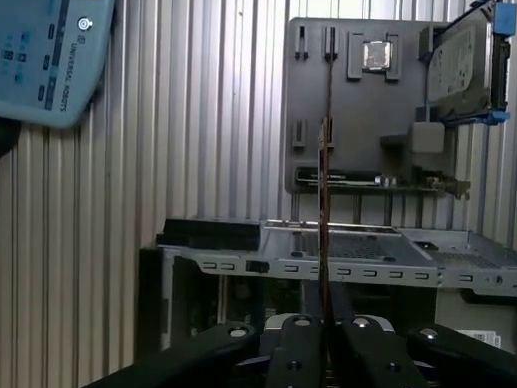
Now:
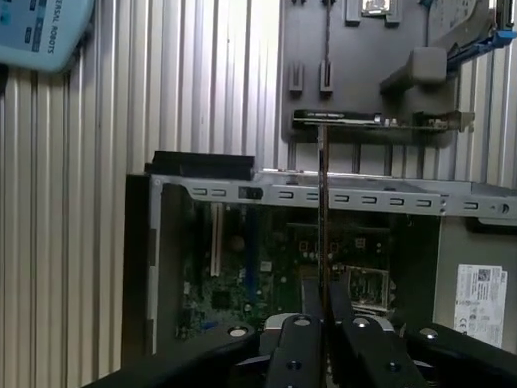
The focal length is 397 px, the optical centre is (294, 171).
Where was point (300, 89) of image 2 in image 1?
[303, 145]
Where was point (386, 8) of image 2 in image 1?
[386, 65]
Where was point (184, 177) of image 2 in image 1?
[194, 249]
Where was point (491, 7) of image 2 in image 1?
[486, 85]
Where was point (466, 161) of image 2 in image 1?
[463, 211]
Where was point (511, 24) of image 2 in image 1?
[505, 102]
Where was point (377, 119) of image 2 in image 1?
[377, 180]
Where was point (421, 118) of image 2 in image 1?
[420, 174]
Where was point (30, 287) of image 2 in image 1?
[42, 331]
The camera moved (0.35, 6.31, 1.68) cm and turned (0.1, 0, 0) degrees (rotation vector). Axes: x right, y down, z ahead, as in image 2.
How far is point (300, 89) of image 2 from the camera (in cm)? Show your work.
Match in image 1: (303, 145)
Lens distortion: small
With the camera's turn undone = (303, 145) rotated by (-0.1, 0, 0) degrees = (303, 146)
Disparity in y = 146 - 89 = 57 px
Pixels from centre = 146 - 171 = -25 px
Depth = (focal length × move down - pixels from centre × move ahead) / disparity = (397 × 6.31 - (-25) × 1.68) / 57 = (2505.07 - (-42)) / 57 = 2547.07 / 57 = 44.7 cm
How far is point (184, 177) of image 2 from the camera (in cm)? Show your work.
Match in image 1: (194, 249)
Lens distortion: small
With the camera's turn undone = (194, 249) rotated by (-0.1, 0, 0) degrees = (194, 250)
Disparity in y = 250 - 177 = 73 px
Pixels from centre = 250 - 171 = 79 px
Depth = (focal length × move down - pixels from centre × move ahead) / disparity = (397 × 6.31 - 79 × 1.68) / 73 = (2505.07 - 132.72) / 73 = 2372.35 / 73 = 32.5 cm
